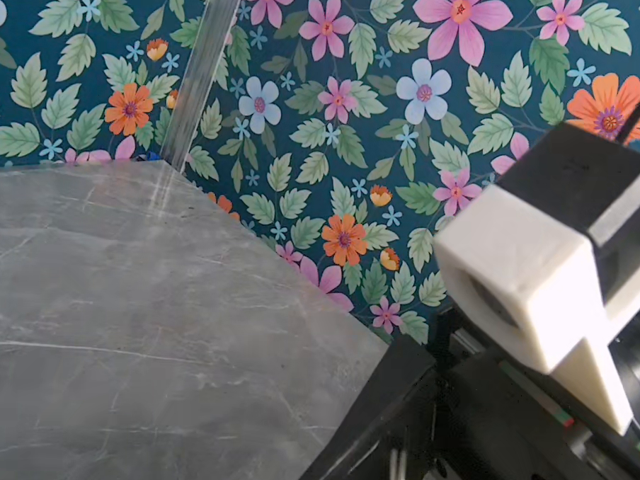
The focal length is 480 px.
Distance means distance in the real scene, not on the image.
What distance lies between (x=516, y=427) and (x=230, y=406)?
440 mm

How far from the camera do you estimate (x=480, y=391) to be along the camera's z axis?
0.159 m

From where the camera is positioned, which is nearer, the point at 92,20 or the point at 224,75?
the point at 92,20

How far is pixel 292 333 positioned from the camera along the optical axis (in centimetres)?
68.3

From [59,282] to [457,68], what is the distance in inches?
22.68

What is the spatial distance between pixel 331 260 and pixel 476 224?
0.755 metres

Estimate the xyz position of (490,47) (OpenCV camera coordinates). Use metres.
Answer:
(0.247, -0.258, 0.662)

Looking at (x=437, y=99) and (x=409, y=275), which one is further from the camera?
(x=409, y=275)

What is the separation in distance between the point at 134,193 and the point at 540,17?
0.644 meters

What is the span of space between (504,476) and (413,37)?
67.5cm

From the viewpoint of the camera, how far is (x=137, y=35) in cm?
79.9

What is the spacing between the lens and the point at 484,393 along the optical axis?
0.158 m

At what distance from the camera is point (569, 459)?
0.134 meters

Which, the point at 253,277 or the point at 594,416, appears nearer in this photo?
the point at 594,416

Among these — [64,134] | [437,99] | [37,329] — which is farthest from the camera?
[64,134]

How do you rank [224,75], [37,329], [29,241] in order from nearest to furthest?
1. [37,329]
2. [29,241]
3. [224,75]

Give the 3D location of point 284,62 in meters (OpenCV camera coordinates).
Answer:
(-0.052, -0.279, 0.842)

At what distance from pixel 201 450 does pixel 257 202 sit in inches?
20.07

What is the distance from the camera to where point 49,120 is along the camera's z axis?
2.509ft

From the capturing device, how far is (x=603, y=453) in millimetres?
136

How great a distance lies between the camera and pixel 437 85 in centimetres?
71.2

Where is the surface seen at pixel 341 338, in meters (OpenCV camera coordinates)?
(0.037, 0.141, 0.718)

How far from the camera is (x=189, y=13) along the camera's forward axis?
846 millimetres
